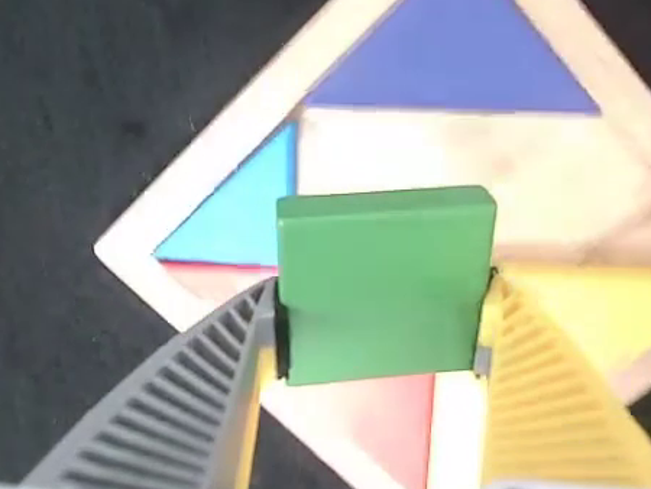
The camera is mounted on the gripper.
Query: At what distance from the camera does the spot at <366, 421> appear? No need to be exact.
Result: 18 centimeters
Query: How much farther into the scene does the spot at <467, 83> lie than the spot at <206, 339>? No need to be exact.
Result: 4 centimeters
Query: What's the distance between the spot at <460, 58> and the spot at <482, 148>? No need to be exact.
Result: 2 centimeters
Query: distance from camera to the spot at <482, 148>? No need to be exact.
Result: 15 centimeters
